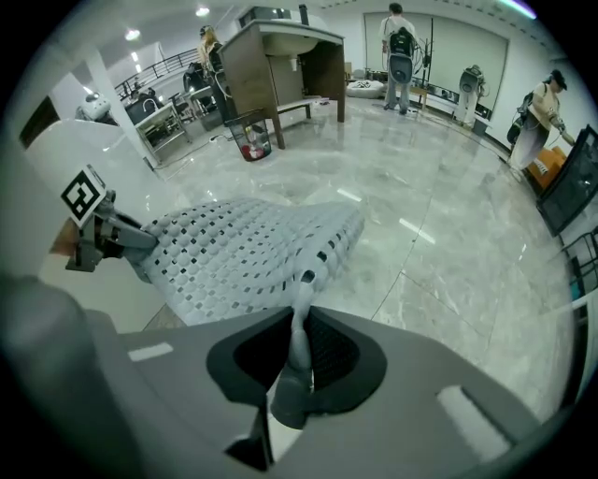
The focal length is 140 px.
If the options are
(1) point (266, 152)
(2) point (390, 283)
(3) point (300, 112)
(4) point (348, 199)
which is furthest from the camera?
(3) point (300, 112)

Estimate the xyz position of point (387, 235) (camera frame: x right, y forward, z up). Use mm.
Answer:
(261, 388, 2)

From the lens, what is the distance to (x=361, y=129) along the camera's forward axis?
0.911m

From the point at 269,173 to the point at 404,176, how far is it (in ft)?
2.126

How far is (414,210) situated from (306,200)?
15.81 inches

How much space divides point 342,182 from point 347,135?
0.609 m

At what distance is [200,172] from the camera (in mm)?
858

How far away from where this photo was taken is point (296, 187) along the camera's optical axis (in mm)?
564

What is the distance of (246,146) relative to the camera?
734 millimetres

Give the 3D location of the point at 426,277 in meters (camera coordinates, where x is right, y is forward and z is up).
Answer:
(0.341, 0.299, -0.113)

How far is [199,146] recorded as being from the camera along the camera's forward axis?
139.1 centimetres

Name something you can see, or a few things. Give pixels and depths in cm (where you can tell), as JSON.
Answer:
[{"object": "wooden vanity", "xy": [281, 65]}, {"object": "mat", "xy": [239, 252]}, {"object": "bin", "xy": [252, 137], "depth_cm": 67.8}]

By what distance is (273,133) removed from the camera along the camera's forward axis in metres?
1.059

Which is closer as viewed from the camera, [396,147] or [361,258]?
[361,258]

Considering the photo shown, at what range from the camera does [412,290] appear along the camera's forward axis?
0.290m

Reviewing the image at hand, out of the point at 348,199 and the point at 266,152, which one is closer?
the point at 348,199

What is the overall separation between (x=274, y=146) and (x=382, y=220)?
33.60 inches

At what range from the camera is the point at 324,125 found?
3.363ft
